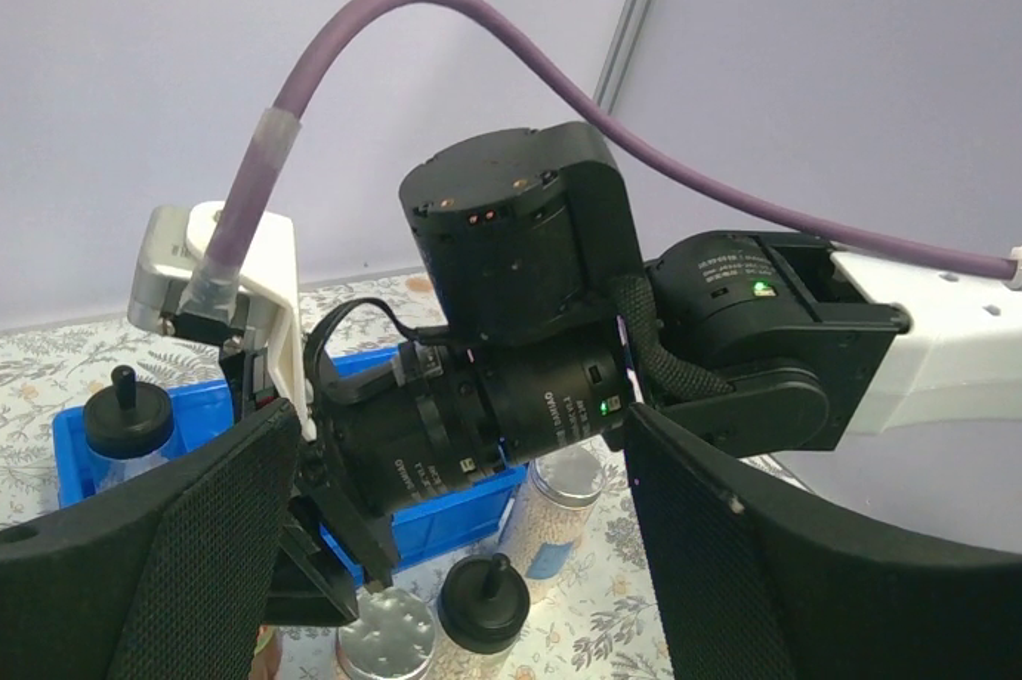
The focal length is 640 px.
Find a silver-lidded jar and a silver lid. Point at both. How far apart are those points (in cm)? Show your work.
Silver-lidded jar: pixel (562, 487), depth ≈ 47.9 cm
Silver lid: pixel (388, 639), depth ≈ 35.4 cm
Gap in the image plane ≈ 12.8 cm
Depth gap = 47.9 − 35.4 = 12.5 cm
Straight-line distance = √(gap in the image plane² + depth gap²) = √(12.8² + 12.5²) = 17.9 cm
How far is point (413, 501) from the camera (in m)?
0.241
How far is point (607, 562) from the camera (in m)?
0.615
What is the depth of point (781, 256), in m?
0.244
